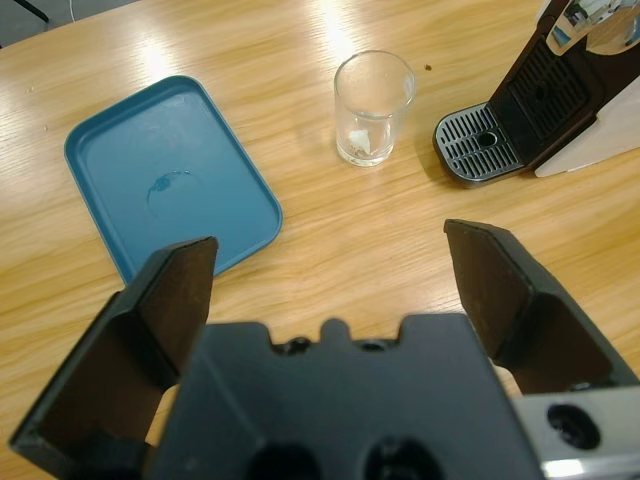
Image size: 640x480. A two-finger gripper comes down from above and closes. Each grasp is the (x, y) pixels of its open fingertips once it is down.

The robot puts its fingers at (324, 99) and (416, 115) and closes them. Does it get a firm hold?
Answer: Yes

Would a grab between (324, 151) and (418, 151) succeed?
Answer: No

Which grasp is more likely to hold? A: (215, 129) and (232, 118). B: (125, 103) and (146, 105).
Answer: A

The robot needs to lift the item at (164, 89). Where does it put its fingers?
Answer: [[207, 138], [245, 117]]

